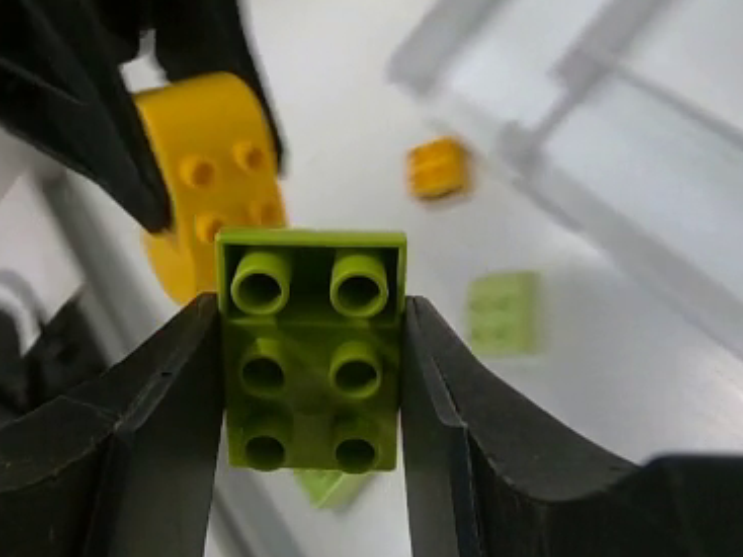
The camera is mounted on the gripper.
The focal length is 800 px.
[request] If the camera panned right, would the light green lego brick located at (503, 298)'s distance from the centre of the view grow?
[reply] no
[request] If only the right half of the picture were kept, would the light green lego brick located at (503, 298) be cropped out?
[reply] no
